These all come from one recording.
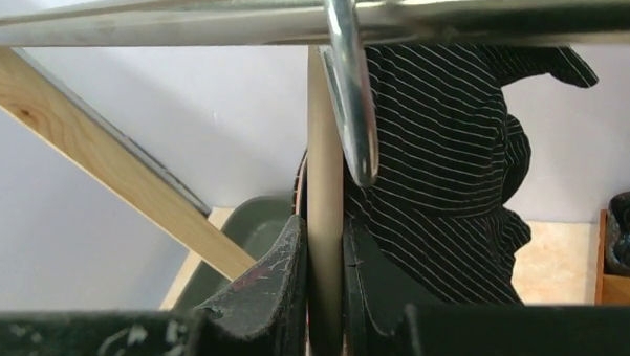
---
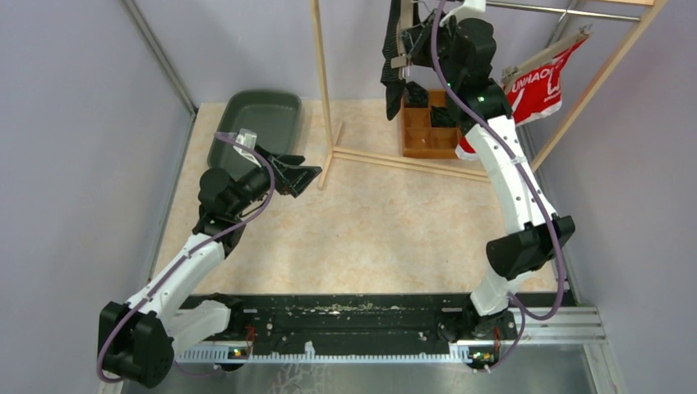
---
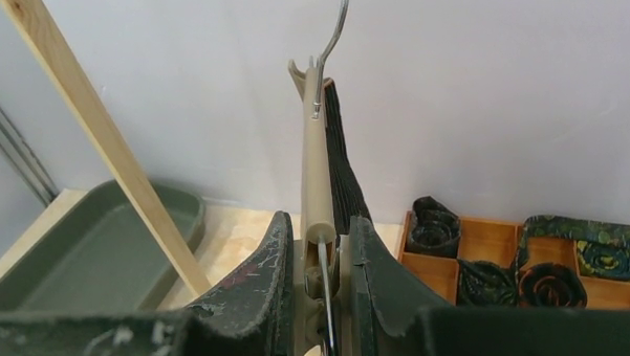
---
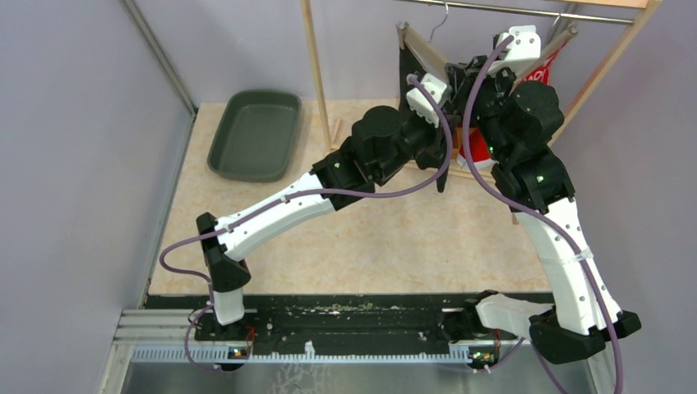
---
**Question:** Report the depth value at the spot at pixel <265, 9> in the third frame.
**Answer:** About 23.2 inches

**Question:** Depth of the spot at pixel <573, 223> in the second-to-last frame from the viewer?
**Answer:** About 26.2 inches

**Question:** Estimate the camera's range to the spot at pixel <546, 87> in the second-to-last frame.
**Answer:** About 21.8 inches

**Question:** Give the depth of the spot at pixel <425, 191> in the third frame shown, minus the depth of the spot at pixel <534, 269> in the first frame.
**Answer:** 6.3 inches

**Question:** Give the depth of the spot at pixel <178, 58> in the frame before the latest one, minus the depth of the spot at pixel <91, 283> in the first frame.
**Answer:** -5.9 inches

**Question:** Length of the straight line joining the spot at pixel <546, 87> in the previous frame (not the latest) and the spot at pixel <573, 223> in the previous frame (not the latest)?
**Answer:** About 9.3 inches

